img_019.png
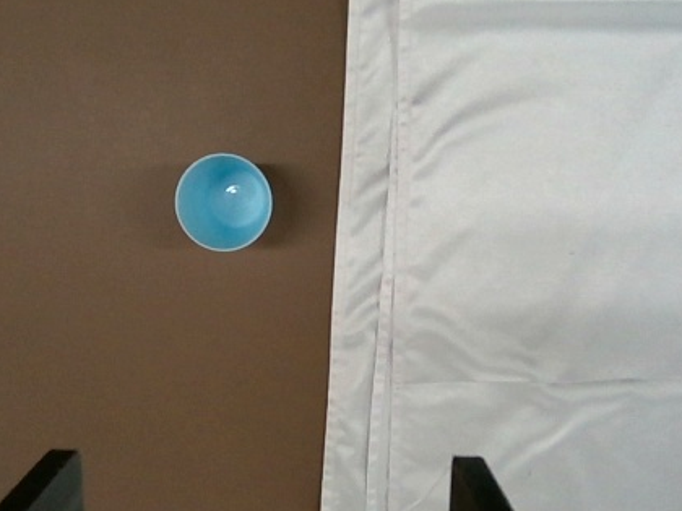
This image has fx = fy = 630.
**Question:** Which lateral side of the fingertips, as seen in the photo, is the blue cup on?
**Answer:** left

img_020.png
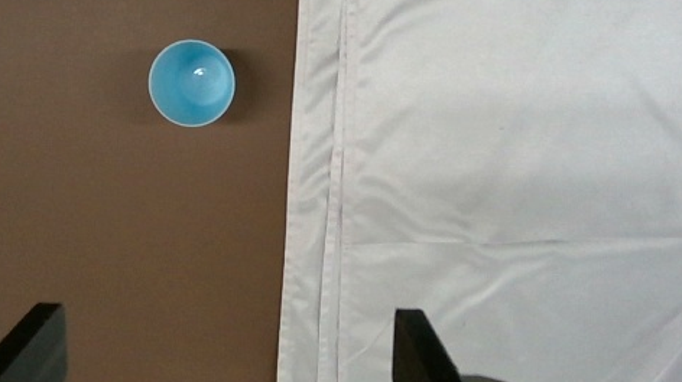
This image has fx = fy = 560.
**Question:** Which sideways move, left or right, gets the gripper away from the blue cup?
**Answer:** right

